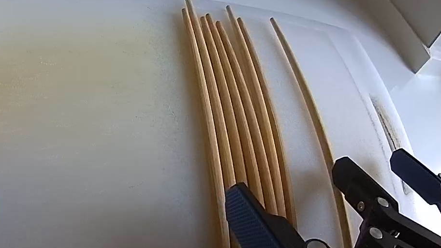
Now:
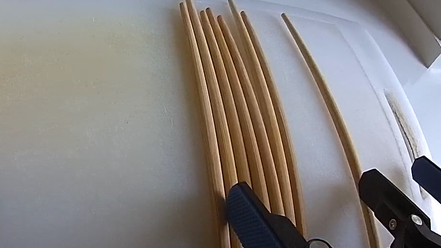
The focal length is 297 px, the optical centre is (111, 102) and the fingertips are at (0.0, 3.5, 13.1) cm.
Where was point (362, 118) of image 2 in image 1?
[349, 121]
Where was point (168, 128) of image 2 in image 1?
[171, 128]
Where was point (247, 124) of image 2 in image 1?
[244, 125]
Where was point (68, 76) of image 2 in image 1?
[81, 76]
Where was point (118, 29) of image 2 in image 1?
[126, 32]
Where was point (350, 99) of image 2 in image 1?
[339, 104]
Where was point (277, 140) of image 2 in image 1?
[270, 141]
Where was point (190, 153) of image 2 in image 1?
[192, 152]
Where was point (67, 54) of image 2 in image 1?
[79, 55]
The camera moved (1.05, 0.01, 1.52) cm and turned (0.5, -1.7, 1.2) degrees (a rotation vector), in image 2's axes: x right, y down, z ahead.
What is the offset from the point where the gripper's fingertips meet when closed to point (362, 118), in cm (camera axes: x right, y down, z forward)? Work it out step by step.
In image 1: (349, 121)
Lens distortion: too large to triangulate
Depth: about 15.2 cm
Right of the camera: about 17.5 cm
Down from the camera: about 1.1 cm
From the fingertips = (right, down, depth) - fingertips = (17.5, 1.1, 15.2) - (0.0, 3.5, 13.1) = (17.5, -2.4, 2.1) cm
Is that point where the fingertips would close? no
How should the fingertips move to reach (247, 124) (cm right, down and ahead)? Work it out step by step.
In image 1: (244, 125)
Lens distortion: too large to triangulate
Depth: about 13.9 cm
Right of the camera: about 6.9 cm
Down from the camera: about 1.1 cm
From the fingertips = (right, down, depth) - fingertips = (6.9, 1.1, 13.9) - (0.0, 3.5, 13.1) = (6.9, -2.4, 0.8) cm
Is that point where the fingertips would close? no
